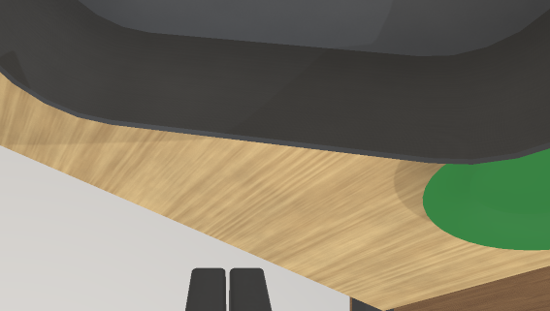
### The plate at (539, 196) is it farther from camera than the spot at pixel (278, 17)? Answer yes or no.
Yes

### Figure out whether the spot at pixel (375, 6) or the spot at pixel (409, 218) is nearer the camera.
spot at pixel (375, 6)

### distance camera the spot at pixel (94, 99)
[inches] Digits only.
8.8

### Let me know whether the spot at pixel (419, 108) is farther from the camera than 17 inches. Answer yes or no.
No

### Estimate how far the plate at (539, 196) lies from the spot at pixel (419, 108) in the physical scene. [inches] Digits only.
6.4

### Quick one: depth of the spot at pixel (256, 153) in inches? Digits only.
13.6

